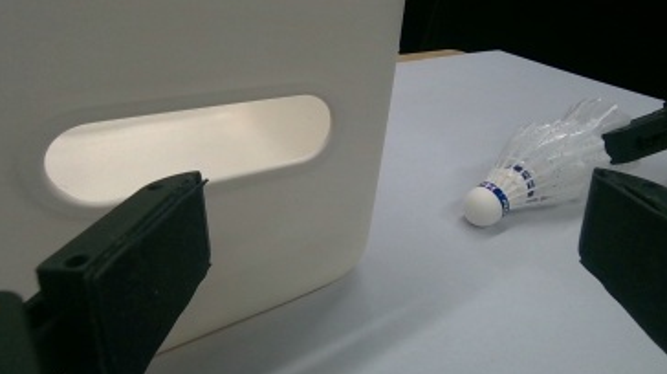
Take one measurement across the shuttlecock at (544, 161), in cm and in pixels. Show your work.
True size ≈ 5.8 cm
Edges: (529, 126), (563, 201)
Size in pixels = sqrt((563 - 529)^2 + (201 - 126)^2) = 82 px
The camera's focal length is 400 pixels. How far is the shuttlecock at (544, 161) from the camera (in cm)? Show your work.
Depth = focal length * true size / size in pixels = 400 * 5.8 / 82 = 28.3 cm
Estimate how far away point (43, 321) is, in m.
0.056
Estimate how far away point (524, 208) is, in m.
0.284
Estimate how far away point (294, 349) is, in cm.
17.5
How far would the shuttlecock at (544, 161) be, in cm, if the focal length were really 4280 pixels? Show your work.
Depth = focal length * true size / size in pixels = 4280 * 5.8 / 82 = 302.7 cm
